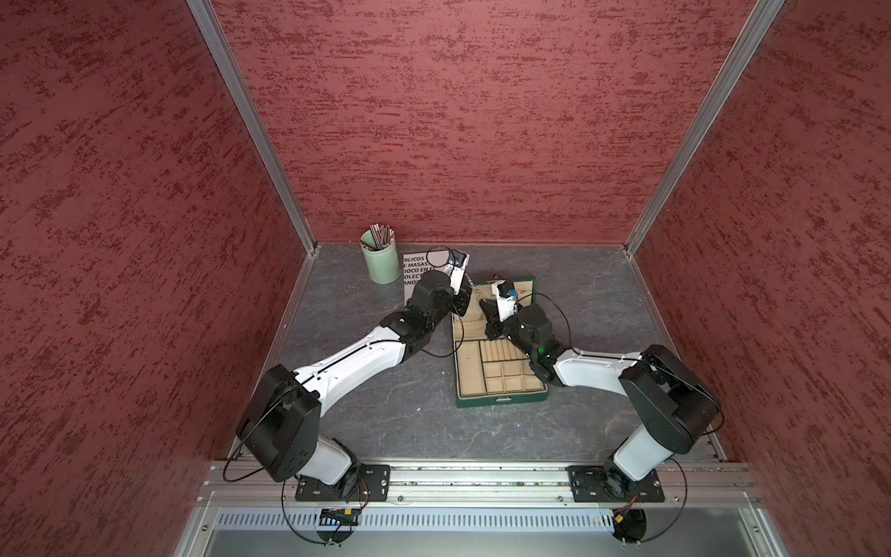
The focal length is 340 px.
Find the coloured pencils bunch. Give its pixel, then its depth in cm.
(381, 236), 106.3 cm
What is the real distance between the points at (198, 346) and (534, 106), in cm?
98.1
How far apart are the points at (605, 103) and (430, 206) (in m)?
0.585
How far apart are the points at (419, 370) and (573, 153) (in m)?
0.766
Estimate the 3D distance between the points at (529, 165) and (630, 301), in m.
0.544
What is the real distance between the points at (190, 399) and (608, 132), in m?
1.208
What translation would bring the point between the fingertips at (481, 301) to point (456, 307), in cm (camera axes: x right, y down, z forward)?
-6.6, 0.1, -13.5
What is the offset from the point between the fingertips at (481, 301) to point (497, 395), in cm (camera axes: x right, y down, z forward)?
3.5, 22.7, -5.7
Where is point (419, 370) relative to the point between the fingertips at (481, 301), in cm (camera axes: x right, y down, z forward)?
-16.9, 19.3, 4.4
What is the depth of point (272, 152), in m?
0.972
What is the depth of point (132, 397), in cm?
58.3
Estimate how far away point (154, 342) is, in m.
0.624
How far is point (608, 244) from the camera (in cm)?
126.0
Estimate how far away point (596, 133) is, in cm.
94.1
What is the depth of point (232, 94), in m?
0.834
